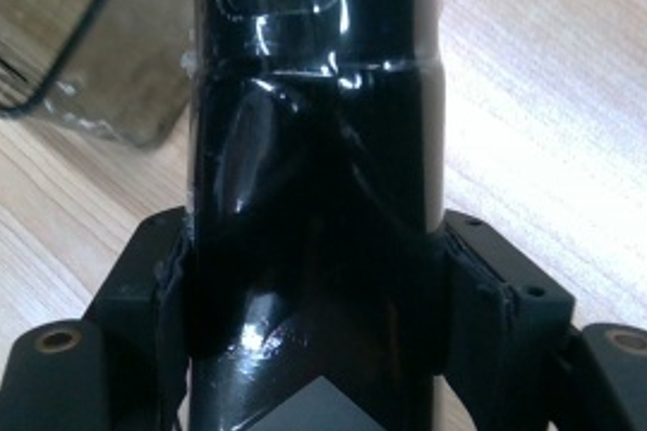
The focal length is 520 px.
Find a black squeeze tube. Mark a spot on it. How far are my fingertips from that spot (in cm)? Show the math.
Where the fingertips would meet: pixel (306, 247), depth ≈ 11.2 cm
Black squeeze tube: pixel (317, 199), depth ≈ 7.4 cm
Ahead = object depth - fingertip depth = 7.4 - 11.2 = -3.8 cm
Right of the fingertips ≈ -0.1 cm
Down from the fingertips ≈ -0.9 cm
Straight-line distance = √(ahead² + right² + down²) = √((-3.8)² + (-0.1)² + (-0.9)²) = 3.9 cm
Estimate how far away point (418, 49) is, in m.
0.074
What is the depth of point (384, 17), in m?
0.072
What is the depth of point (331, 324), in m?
0.076
